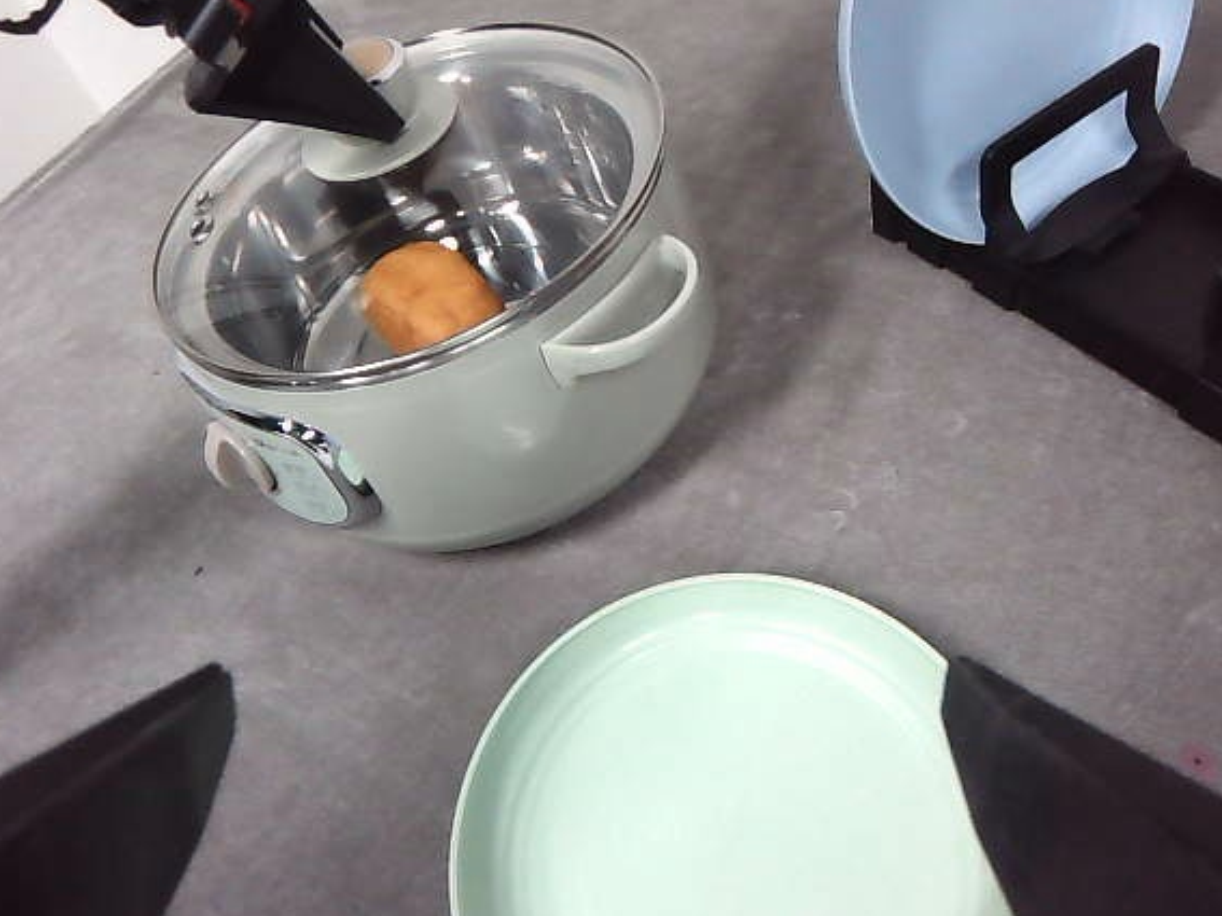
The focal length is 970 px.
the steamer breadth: 0.22 metres
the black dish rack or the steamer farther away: the black dish rack
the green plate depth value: 0.36 metres
